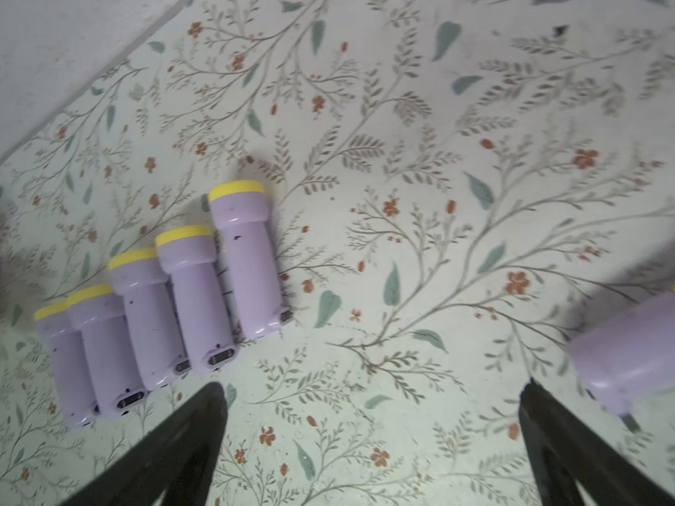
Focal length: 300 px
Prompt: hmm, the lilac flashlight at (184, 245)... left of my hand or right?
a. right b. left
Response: b

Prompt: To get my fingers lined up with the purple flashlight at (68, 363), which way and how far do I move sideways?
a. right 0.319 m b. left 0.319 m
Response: b

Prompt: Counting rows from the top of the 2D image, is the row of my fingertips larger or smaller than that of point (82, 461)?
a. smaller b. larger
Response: a

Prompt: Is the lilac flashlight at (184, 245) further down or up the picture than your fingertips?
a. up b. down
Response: a

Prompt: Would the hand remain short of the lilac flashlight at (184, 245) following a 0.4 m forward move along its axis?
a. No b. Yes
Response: a

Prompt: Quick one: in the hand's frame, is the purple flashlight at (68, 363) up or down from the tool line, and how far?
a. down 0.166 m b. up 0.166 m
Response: a

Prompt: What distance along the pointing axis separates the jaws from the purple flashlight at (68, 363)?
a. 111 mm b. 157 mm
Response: b

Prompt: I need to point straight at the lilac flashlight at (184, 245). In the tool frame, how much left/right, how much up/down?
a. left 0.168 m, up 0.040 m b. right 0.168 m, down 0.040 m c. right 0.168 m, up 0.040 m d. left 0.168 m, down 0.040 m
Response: d

